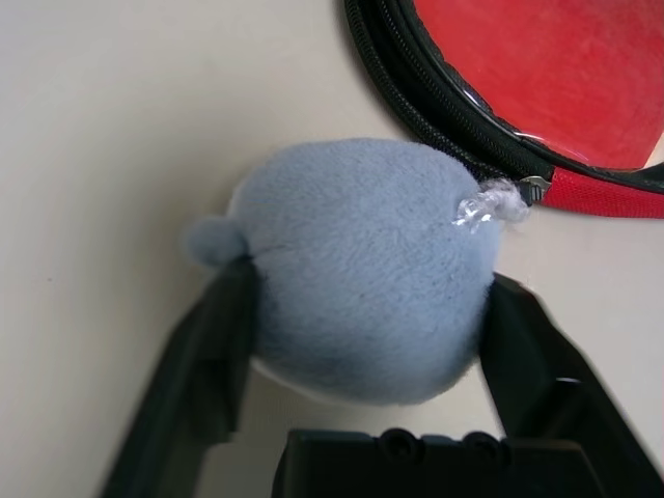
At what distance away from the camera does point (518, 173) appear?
158 mm

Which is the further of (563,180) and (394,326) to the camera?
(563,180)

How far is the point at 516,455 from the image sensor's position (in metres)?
0.060

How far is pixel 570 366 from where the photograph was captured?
8.0 centimetres

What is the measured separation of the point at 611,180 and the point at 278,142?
135mm

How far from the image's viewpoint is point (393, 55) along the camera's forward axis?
6.34 inches

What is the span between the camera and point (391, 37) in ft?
0.523

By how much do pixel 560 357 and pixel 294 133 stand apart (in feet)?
0.406

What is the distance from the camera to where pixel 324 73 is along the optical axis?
0.169 metres

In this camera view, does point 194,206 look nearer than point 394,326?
No

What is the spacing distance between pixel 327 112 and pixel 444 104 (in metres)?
0.046

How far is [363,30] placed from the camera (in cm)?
16.6

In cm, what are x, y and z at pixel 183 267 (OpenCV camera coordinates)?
(-5.5, 0.6, 15.1)

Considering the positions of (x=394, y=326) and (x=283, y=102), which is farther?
(x=283, y=102)

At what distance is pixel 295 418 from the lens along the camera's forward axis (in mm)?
147

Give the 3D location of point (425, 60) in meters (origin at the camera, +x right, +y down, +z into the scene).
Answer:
(0.036, -0.073, 0.157)

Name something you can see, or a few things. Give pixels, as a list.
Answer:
- small grey pouch (363,271)

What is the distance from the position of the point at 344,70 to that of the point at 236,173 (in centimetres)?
6.3
